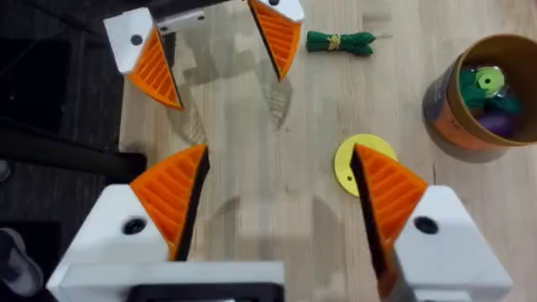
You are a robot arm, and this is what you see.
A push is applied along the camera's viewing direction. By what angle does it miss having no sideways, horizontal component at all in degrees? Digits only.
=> 11
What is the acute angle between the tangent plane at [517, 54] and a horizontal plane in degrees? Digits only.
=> 84
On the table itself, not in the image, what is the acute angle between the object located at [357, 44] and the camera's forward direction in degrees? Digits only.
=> 90
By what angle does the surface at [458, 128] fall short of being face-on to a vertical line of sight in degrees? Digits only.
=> 83
